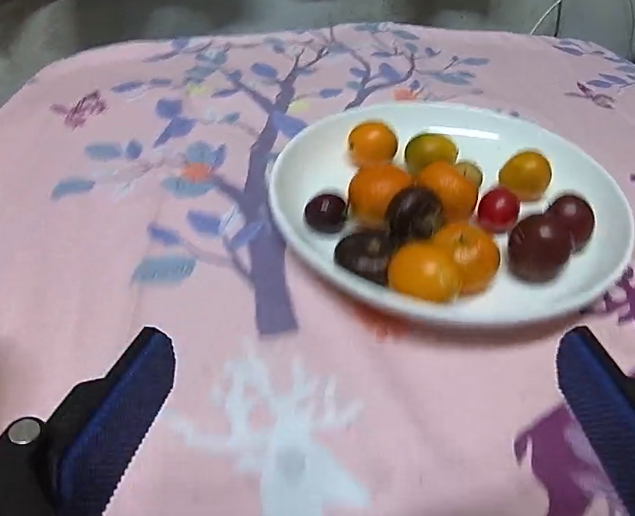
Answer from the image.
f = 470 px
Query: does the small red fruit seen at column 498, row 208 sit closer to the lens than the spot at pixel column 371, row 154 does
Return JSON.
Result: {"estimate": true}
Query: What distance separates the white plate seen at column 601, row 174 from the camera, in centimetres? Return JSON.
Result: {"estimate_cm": 31.5}
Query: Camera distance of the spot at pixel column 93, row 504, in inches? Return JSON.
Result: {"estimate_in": 2.9}
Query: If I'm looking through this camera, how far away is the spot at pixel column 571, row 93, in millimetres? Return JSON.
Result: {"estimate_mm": 500}
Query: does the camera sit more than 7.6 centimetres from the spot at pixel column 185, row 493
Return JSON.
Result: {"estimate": true}
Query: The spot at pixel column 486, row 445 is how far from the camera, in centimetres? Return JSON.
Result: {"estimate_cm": 20.1}
